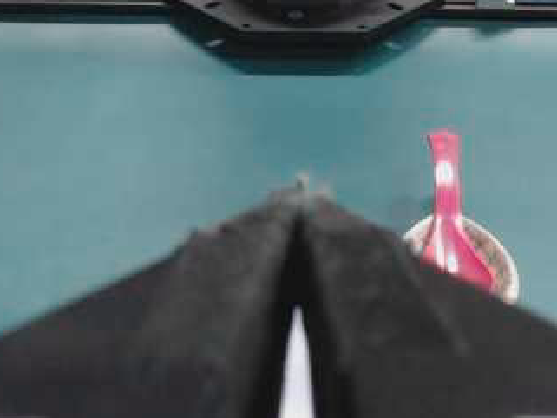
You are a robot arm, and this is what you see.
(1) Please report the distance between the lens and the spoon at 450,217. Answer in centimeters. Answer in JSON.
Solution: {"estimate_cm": 44.9}
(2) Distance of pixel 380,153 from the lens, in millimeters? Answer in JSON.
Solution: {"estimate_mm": 517}
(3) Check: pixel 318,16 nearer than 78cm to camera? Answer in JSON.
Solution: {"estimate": true}
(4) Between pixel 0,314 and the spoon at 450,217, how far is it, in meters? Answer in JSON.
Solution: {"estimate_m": 0.181}
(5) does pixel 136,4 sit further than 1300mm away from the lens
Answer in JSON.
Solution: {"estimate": false}
